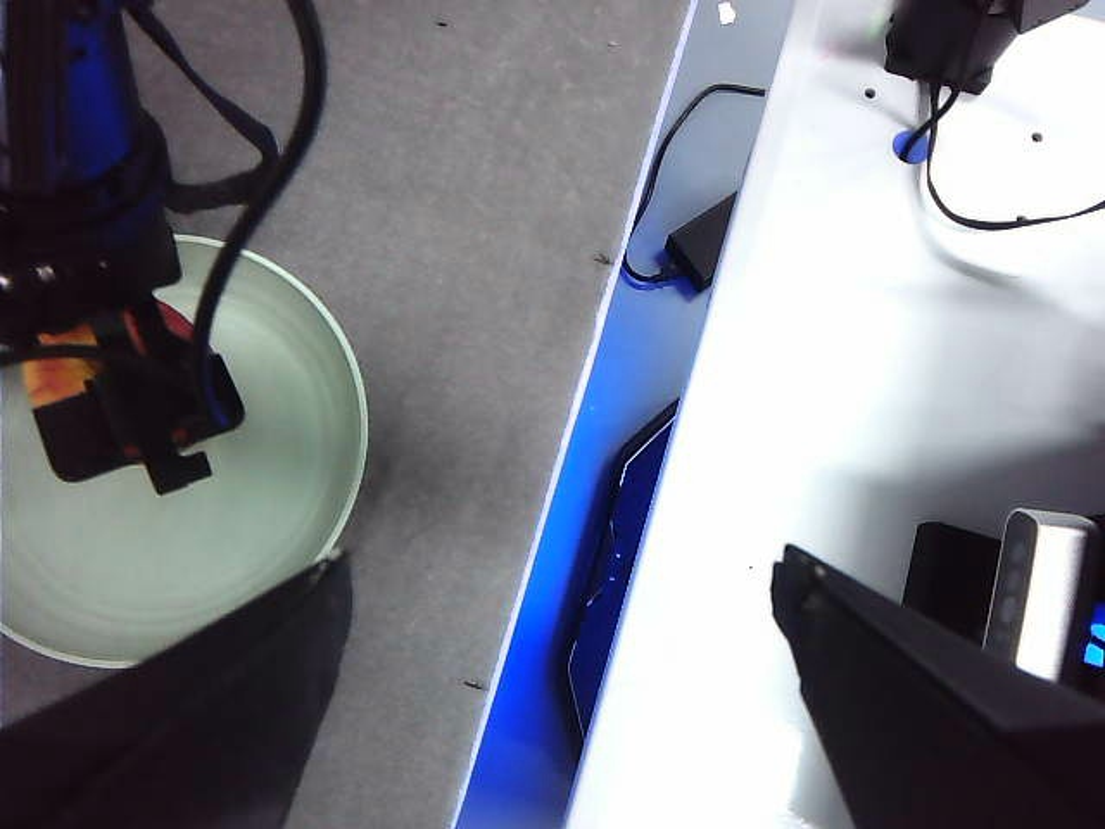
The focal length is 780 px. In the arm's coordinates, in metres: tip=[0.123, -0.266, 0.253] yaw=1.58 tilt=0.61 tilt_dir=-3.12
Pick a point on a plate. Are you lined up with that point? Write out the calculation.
Plate: at (294, 399)
Spot straight below the gripper: (573, 600)
Offset right in the image ≈ -0.134 m
Offset up in the image ≈ 0.096 m
Image right, in the arm's axes = (cos(yaw), sin(yaw)) = (cos(1.58), sin(1.58)) = (-0.009, 1.000)
Image up, in the arm's axes = (-sin(yaw), cos(yaw)) = (-1.000, -0.009)
Move = offset right × image right + offset up × image up = -0.134 × (-0.009, 1.000) + 0.096 × (-1.000, -0.009) = (-0.095, -0.135) m
New position = tip + move = (0.123, -0.266) + (-0.095, -0.135) = (0.028, -0.401) m
Distance to move = √((-0.095)² + (-0.135)²) = 0.165 m
Lined up (within 0.02 m)? 0.165 ≥ 0.02, so no
